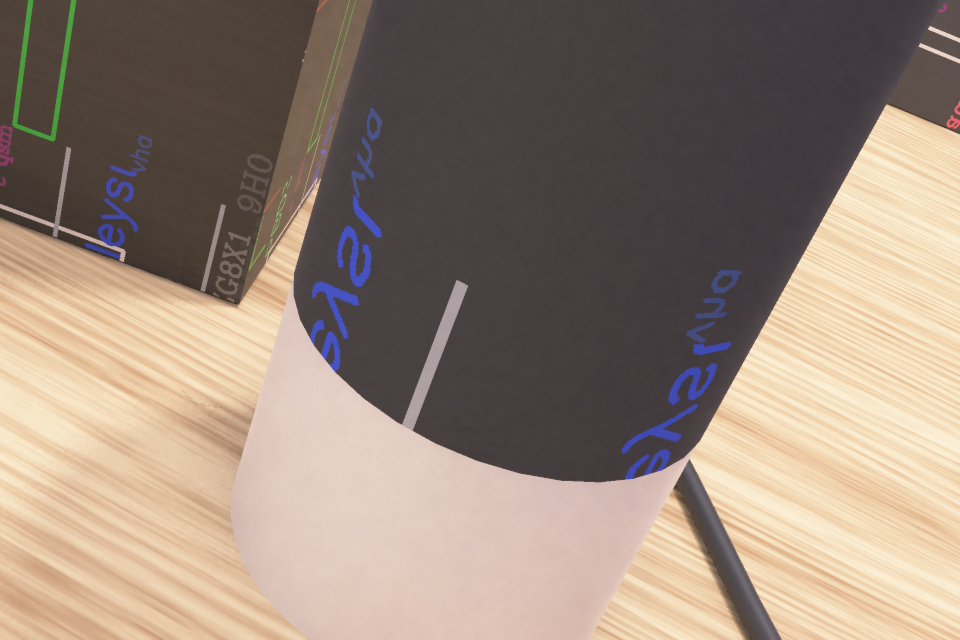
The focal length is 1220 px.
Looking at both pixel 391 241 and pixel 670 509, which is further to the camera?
pixel 670 509

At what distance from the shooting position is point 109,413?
188 mm

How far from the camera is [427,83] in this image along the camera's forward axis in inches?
5.01

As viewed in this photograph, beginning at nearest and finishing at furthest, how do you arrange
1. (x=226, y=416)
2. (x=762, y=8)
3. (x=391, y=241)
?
(x=762, y=8) < (x=391, y=241) < (x=226, y=416)

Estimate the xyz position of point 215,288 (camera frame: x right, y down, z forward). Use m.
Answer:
(-0.048, -0.006, 0.219)

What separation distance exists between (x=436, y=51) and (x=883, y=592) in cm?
13.9

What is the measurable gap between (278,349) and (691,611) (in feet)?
0.26

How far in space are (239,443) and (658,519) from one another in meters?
0.07

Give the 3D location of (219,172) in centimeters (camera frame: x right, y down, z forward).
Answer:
(-4.4, -2.5, 20.7)

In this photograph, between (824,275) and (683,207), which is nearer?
(683,207)

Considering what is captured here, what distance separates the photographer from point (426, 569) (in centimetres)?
15.3

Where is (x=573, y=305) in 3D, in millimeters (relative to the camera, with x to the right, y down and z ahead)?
(10, -2, 130)

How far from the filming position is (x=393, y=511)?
150mm

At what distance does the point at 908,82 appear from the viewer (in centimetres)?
44.9

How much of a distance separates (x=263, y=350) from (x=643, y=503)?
8.4cm

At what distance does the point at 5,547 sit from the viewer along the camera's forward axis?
0.16 metres

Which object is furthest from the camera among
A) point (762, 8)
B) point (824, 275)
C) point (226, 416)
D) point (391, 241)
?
point (824, 275)

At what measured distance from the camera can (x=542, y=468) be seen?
143 mm

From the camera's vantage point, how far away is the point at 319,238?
149 millimetres

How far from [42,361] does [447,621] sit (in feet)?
0.27

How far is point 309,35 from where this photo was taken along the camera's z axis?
0.19 m

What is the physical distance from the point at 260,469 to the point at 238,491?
0.01 metres

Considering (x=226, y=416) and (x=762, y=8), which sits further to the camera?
(x=226, y=416)
